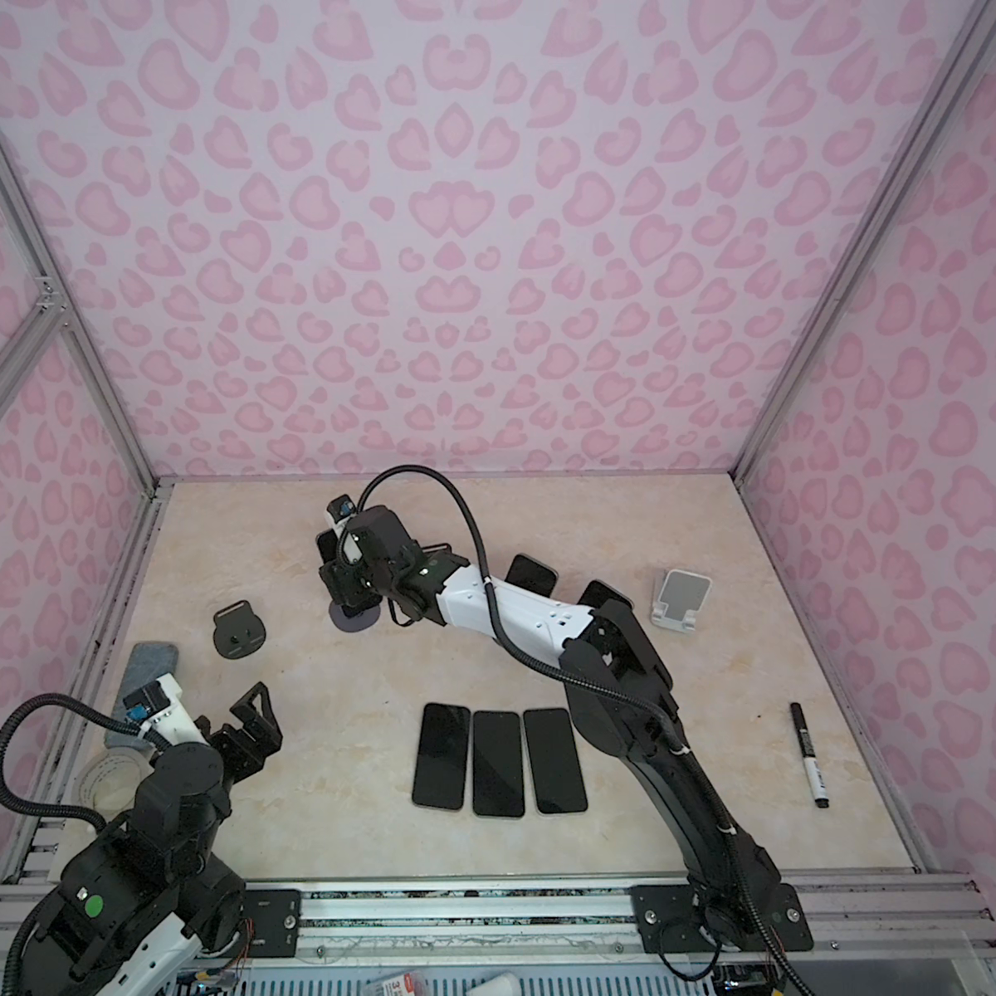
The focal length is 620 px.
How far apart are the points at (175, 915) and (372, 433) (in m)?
0.815
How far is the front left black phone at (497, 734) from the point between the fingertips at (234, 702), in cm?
37.6
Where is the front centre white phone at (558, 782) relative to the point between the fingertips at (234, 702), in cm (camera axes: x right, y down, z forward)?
41.1, 13.9, 10.8
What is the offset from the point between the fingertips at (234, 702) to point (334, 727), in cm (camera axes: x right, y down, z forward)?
9.7, 8.4, 17.0
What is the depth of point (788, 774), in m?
0.865
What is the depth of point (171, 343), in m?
1.032
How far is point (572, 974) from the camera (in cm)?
71.7
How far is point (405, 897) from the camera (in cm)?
77.5
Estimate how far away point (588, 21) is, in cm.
73.2
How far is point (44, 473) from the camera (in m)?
0.946
